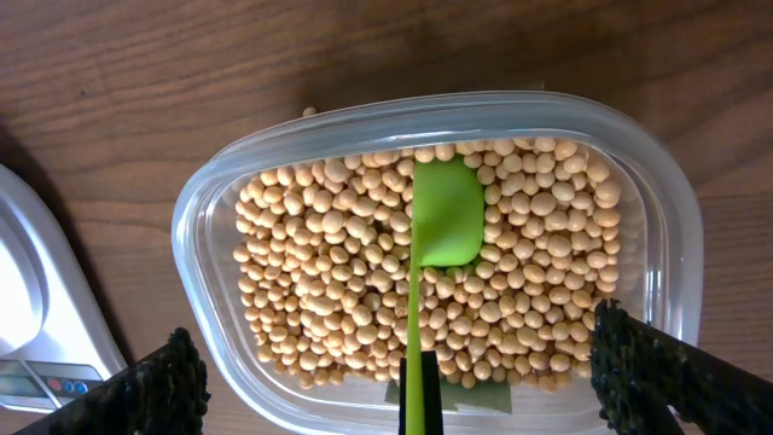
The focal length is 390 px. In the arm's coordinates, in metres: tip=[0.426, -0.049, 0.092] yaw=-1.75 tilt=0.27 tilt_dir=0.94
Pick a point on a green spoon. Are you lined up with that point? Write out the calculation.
Green spoon: pixel (447, 237)
Spot straight below the gripper: (417, 270)
Error right in the picture ≈ 0.009 m
Error up in the picture ≈ 0.015 m
Picture right, in the arm's axes = (cos(yaw), sin(yaw)) = (cos(-1.75), sin(-1.75)) = (-0.178, -0.984)
Picture up, in the arm's axes = (-sin(yaw), cos(yaw)) = (0.984, -0.178)
Move = error right × picture right + error up × picture up = 0.009 × (-0.178, -0.984) + 0.015 × (0.984, -0.178) = (0.013, -0.012) m
Goal = tip + move = (0.426, -0.049) + (0.013, -0.012) = (0.439, -0.061) m
Length of the move = √(0.013² + (-0.012)²) = 0.018 m
Lined up (within 0.02 m)? 0.018 < 0.02, so yes
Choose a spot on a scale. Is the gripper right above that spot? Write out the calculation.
Scale: pixel (60, 354)
Spot straight below the gripper: (417, 270)
Error right in the picture ≈ -0.253 m
Error up in the picture ≈ -0.114 m
Picture right, in the arm's axes = (cos(yaw), sin(yaw)) = (cos(-1.75), sin(-1.75)) = (-0.178, -0.984)
Picture up, in the arm's axes = (-sin(yaw), cos(yaw)) = (0.984, -0.178)
Move = error right × picture right + error up × picture up = -0.253 × (-0.178, -0.984) + (-0.114) × (0.984, -0.178) = (-0.067, 0.269) m
Goal = tip + move = (0.426, -0.049) + (-0.067, 0.269) = (0.359, 0.220) m
Length of the move = √((-0.067)² + 0.269²) = 0.277 m
Lined up (within 0.02 m)? 0.277 ≥ 0.02, so no
